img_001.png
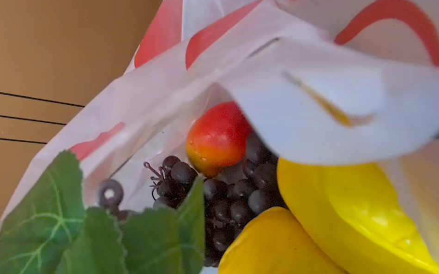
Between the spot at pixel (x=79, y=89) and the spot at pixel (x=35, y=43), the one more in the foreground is the spot at pixel (x=35, y=43).
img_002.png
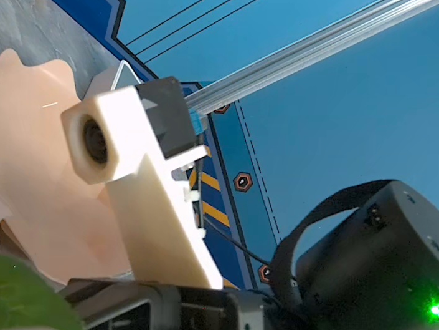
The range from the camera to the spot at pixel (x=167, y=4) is 30.1 inches.
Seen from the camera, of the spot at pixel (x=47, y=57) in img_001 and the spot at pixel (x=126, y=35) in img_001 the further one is the spot at pixel (x=126, y=35) in img_001.
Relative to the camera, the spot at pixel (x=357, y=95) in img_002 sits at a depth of 36.4 inches.
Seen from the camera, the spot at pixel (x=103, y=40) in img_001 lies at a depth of 18.3 inches.
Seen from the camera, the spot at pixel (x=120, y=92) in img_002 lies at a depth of 6.2 inches.
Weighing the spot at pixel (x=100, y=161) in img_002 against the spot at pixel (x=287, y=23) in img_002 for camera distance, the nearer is the spot at pixel (x=100, y=161) in img_002.
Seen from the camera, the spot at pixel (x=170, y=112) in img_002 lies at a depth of 6.6 inches.
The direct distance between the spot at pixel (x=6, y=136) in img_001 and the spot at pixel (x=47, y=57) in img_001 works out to 5.4 inches.
